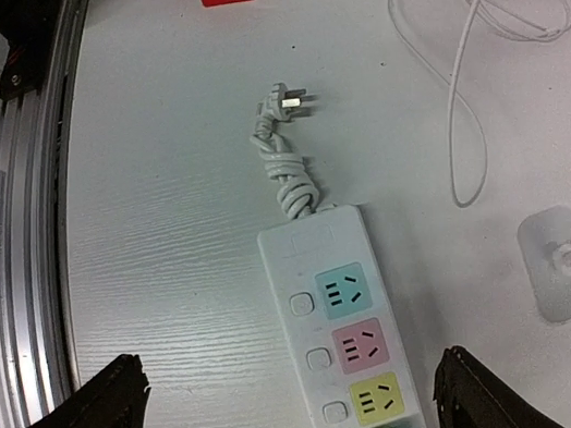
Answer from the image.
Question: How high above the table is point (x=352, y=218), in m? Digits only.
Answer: 0.031

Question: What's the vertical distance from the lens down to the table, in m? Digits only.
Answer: 0.299

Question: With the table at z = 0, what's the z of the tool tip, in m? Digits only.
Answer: 0.195

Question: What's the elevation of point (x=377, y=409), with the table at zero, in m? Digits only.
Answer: 0.031

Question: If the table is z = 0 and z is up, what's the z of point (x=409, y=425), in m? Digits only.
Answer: 0.031

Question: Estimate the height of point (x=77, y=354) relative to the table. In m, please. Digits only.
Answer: 0.000

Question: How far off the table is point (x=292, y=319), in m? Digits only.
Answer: 0.031

